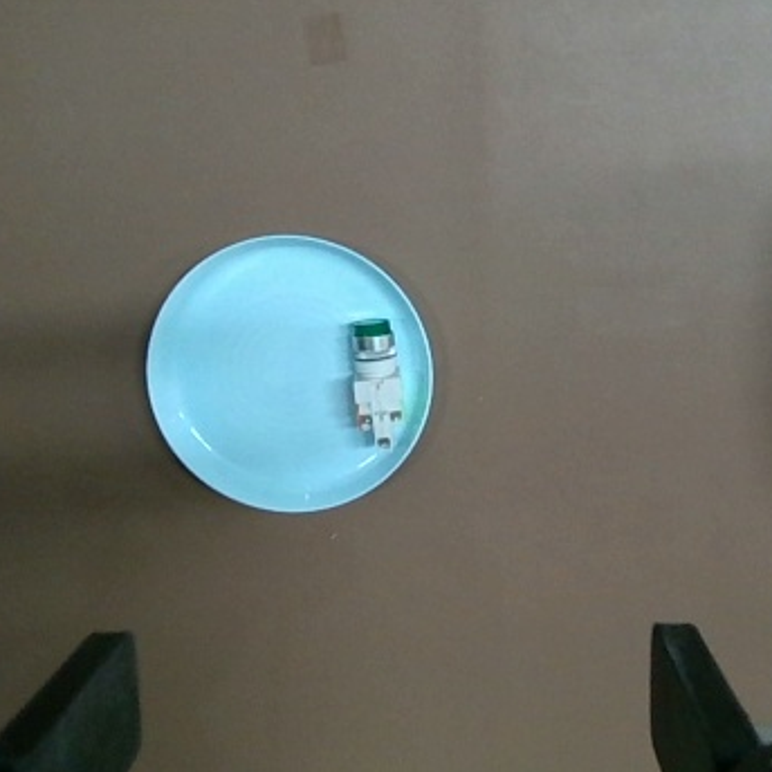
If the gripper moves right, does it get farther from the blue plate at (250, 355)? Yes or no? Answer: Yes.
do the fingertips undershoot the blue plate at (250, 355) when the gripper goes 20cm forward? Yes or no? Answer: Yes.
